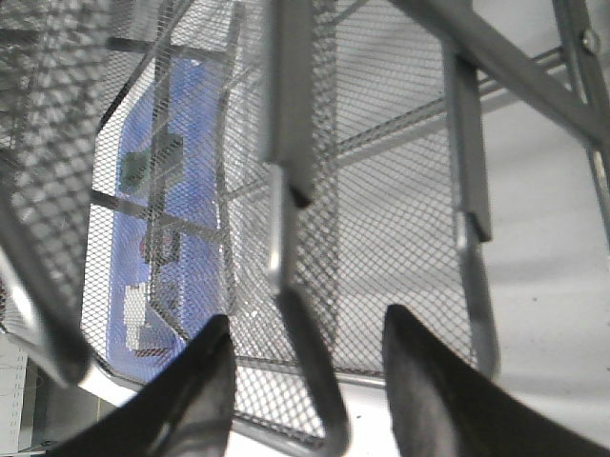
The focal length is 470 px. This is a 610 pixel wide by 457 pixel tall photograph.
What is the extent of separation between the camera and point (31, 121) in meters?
0.102

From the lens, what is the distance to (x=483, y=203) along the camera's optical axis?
12.6 cm

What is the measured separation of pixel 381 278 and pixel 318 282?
15.6 cm

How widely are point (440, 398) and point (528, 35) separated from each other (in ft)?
0.563

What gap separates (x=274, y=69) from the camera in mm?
95

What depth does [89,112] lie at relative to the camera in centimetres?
11.0

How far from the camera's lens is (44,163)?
9.6cm

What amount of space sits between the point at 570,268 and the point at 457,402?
12.8 cm

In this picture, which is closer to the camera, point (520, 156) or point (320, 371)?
point (320, 371)

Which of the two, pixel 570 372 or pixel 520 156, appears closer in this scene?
pixel 570 372

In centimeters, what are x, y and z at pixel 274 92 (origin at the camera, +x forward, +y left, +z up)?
(9.3, 0.6, 2.5)

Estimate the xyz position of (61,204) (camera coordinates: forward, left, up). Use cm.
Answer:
(9.2, 4.7, 0.3)

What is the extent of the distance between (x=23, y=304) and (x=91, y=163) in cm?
4.0

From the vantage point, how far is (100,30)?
0.125m

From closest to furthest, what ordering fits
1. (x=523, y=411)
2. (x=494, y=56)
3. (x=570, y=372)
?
(x=523, y=411) < (x=494, y=56) < (x=570, y=372)

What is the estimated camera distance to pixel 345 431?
104 mm

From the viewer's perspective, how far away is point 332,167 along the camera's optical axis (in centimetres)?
10.6

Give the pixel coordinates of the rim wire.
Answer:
(294, 314)
